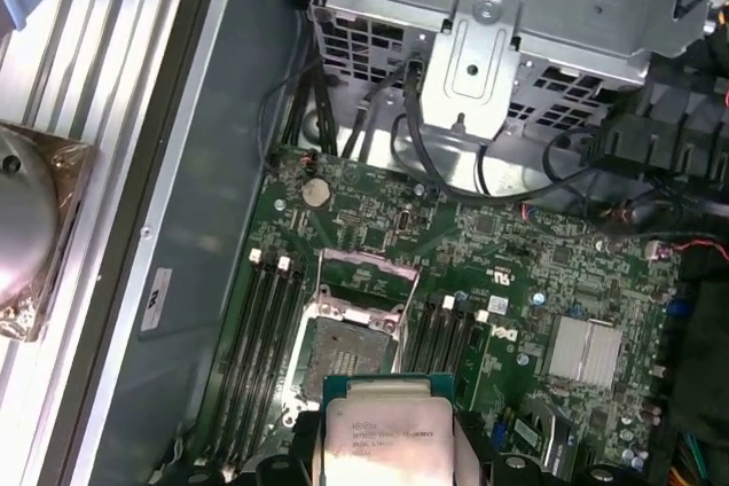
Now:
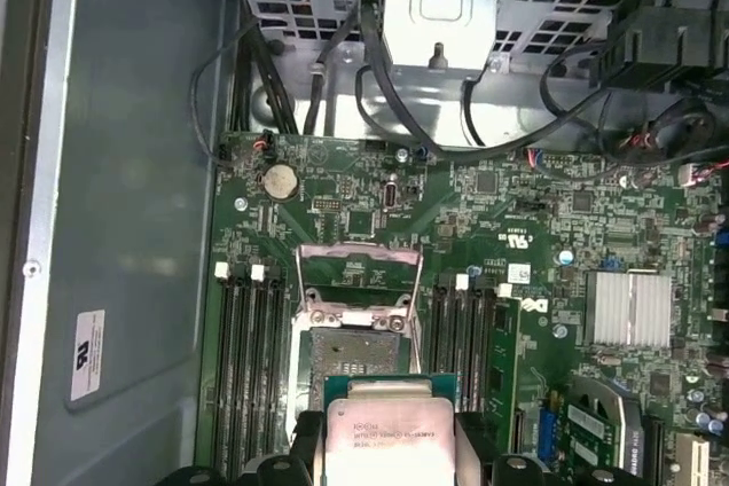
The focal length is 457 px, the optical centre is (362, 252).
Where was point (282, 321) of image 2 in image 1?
[295, 307]
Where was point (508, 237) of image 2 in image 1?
[494, 273]
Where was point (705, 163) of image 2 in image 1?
[668, 243]
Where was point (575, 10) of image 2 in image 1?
[579, 102]
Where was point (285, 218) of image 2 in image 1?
[314, 223]
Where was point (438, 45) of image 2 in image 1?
[461, 114]
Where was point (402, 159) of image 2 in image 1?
[419, 193]
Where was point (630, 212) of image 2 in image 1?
[600, 272]
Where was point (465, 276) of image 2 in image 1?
[452, 298]
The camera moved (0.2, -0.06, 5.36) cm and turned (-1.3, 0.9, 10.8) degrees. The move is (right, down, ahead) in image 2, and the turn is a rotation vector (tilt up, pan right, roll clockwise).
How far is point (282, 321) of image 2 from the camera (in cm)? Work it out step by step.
Same point in image 1: (295, 307)
Lens distortion: small
Corrected for the turn = (295, 307) rotated by (1.3, -0.9, -10.8) degrees = (298, 309)
Disparity in x = 298 - 282 = 16 px
Pixels from centre = 298 - 362 = -64 px
Depth = (focal length * move right - pixels from centre * move ahead) / disparity = (457 * 0.2 - (-64) * 5.36) / 16 = (91.4 - (-343.04)) / 16 = 434.44 / 16 = 27.2 cm
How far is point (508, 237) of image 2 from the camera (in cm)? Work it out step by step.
Same point in image 1: (494, 273)
Lens distortion: small
Corrected for the turn = (494, 273) rotated by (1.3, -0.9, -10.8) degrees = (487, 238)
Disparity in x = 487 - 508 = -21 px
Pixels from centre = 487 - 362 = 125 px
Depth = (focal length * move right - pixels from centre * move ahead) / disparity = (457 * 0.2 - 125 * 5.36) / (-21) = (91.4 - 670) / (-21) = -578.6 / (-21) = 27.6 cm
